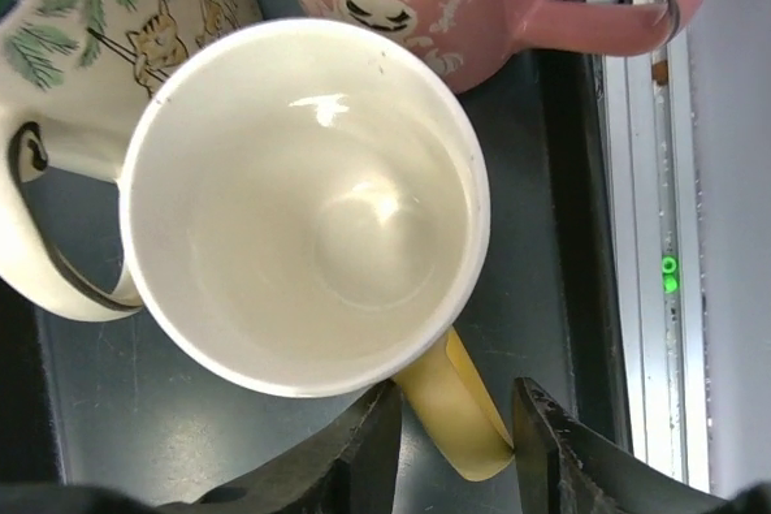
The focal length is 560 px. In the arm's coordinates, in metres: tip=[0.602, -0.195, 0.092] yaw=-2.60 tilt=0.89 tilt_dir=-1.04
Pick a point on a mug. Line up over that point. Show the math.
Mug: pixel (34, 74)
Going straight down, the gripper lands at: (456, 387)
Error right in the picture ≈ -0.096 m
Error up in the picture ≈ 0.074 m
Picture right, in the arm's axes = (cos(yaw), sin(yaw)) = (cos(-2.60), sin(-2.60)) = (-0.857, -0.516)
Picture up, in the arm's axes = (-sin(yaw), cos(yaw)) = (0.516, -0.857)
Move = error right × picture right + error up × picture up = -0.096 × (-0.857, -0.516) + 0.074 × (0.516, -0.857) = (0.120, -0.014) m
Goal = tip + move = (0.602, -0.195) + (0.120, -0.014) = (0.722, -0.209) m
Length of the move = √(0.120² + (-0.014)²) = 0.121 m
Lined up before the move (within 0.02 m)? 0.121 ≥ 0.02, so no
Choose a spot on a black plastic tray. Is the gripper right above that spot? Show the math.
Black plastic tray: pixel (95, 409)
Going straight down, the gripper lands at: (456, 387)
Error right in the picture ≈ -0.147 m
Error up in the picture ≈ -0.017 m
Picture right, in the arm's axes = (cos(yaw), sin(yaw)) = (cos(-2.60), sin(-2.60)) = (-0.857, -0.516)
Picture up, in the arm's axes = (-sin(yaw), cos(yaw)) = (0.516, -0.857)
Move = error right × picture right + error up × picture up = -0.147 × (-0.857, -0.516) + (-0.017) × (0.516, -0.857) = (0.117, 0.090) m
Goal = tip + move = (0.602, -0.195) + (0.117, 0.090) = (0.719, -0.105) m
Length of the move = √(0.117² + 0.090²) = 0.148 m
Lined up (within 0.02 m)? 0.148 ≥ 0.02, so no
